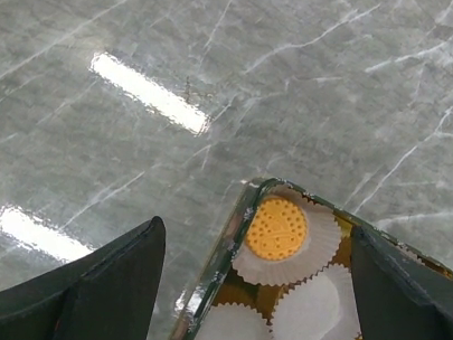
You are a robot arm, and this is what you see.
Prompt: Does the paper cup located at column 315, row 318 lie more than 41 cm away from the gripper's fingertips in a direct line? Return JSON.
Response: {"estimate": false}

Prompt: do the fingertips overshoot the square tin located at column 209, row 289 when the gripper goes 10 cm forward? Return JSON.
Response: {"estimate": true}

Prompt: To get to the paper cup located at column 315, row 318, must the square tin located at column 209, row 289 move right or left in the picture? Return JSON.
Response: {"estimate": "right"}

